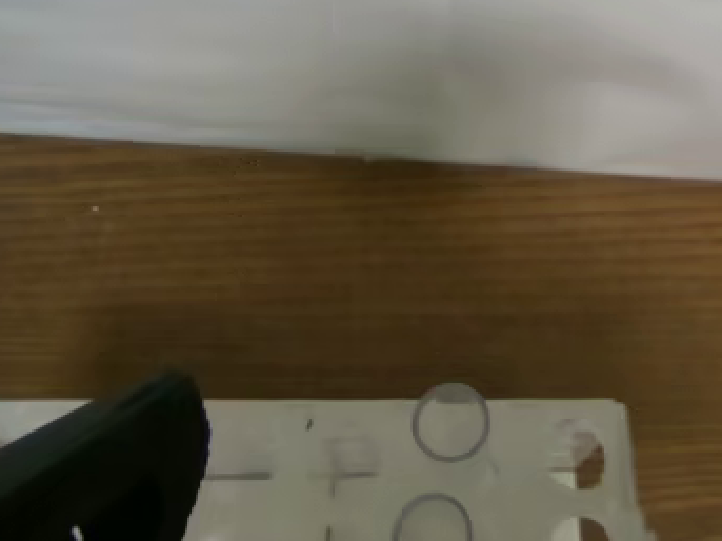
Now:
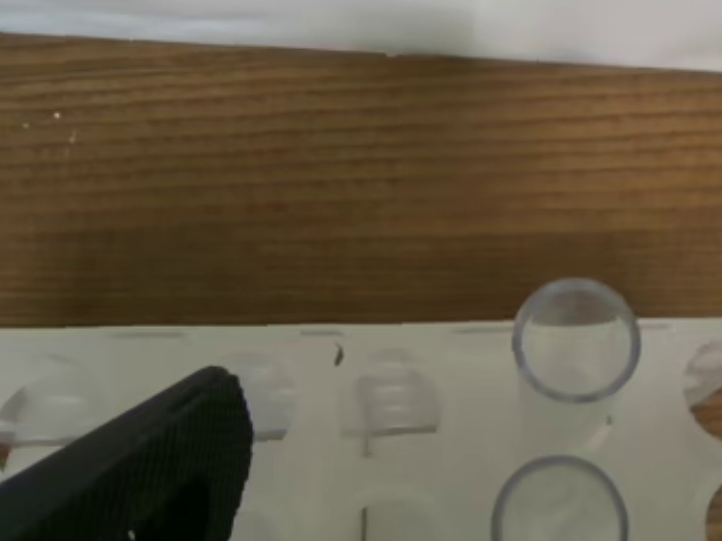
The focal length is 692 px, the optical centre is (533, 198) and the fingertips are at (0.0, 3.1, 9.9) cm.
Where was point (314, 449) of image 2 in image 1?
[290, 486]
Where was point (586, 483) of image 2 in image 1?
[453, 513]
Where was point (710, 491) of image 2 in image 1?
[571, 523]
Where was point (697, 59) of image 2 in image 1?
[624, 166]
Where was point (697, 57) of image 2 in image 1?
[623, 164]
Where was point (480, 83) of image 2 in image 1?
[441, 185]
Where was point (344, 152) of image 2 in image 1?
[326, 243]
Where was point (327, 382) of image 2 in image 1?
[300, 441]
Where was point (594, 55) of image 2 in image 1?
[539, 161]
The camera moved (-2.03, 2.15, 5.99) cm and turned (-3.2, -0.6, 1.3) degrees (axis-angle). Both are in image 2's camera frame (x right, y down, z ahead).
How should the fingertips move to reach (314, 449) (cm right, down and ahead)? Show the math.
Match in image 1: (290, 486)
Lens distortion: small
Corrected for the turn = (290, 486) rotated by (3.2, 0.6, -1.3) degrees = (309, 446)
Parallax in x = 309 − 314 = -5 px, too small to triangulate
Depth by eye ≈ 11.8 cm
Right of the camera = (x − centre x) × depth / focal length = (314 − 533) × 11.8 / 692 = -3.7 cm
Down from the camera = (y − centre y) × depth / focal length = (449 − 198) × 11.8 / 692 = 4.3 cm
Offset = (right, down, depth) − fingertips = (-3.7, 4.3, 11.8) − (0.0, 3.1, 9.9) = (-3.7, 1.2, 1.9) cm
If I closed now, would that point be between the fingertips? no
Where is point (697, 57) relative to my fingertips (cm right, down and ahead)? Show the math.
Match in image 1: (623, 164)
Lens distortion: small
Corrected for the turn = (623, 164) rotated by (3.2, 0.6, -1.3) degrees = (630, 123)
Parallax in x = 630 − 697 = -67 px
Pixels from centre = 630 − 533 = 97 px
Depth = (focal length × move right − pixels from centre × move ahead) / parallax = (692 × (-2.03) − 97 × 5.99) / (-67) = (-1404.76 − 581.03) / (-67) = -1985.79 / (-67) = 29.6 cm
Right of the camera = (x − centre x) × depth / focal length = (697 − 533) × 29.6 / 692 = 7.0 cm
Down from the camera = (y − centre y) × depth / focal length = (57 − 198) × 29.6 / 692 = -6.0 cm
Offset = (right, down, depth) − fingertips = (7.0, -6.0, 29.6) − (0.0, 3.1, 9.9) = (7.0, -9.1, 19.7) cm
If I closed now, would that point be between the fingertips? no
